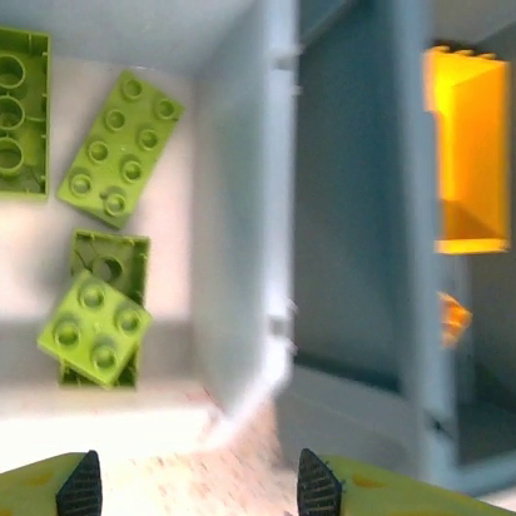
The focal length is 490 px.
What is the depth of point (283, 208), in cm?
16.5
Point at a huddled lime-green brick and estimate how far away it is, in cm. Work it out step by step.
Location: (112, 168)
Endpoints: (89, 212), (155, 87)
Span in the image = sqrt((155 - 89)^2 + (212 - 87)^2) = 141 px
Actual span: about 6.3 cm
Depth = focal length * actual span / span in the image = 490 * 6.3 / 141 = 21.9 cm
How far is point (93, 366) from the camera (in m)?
0.176
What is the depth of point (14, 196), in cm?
18.6
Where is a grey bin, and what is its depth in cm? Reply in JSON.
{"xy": [479, 418], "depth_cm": 26.7}
